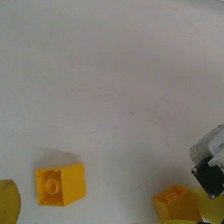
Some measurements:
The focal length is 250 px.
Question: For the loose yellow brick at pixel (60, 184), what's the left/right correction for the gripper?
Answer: Approximately 7.1 centimetres to the left.

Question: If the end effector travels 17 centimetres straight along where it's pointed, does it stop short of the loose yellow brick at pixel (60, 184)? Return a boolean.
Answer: False

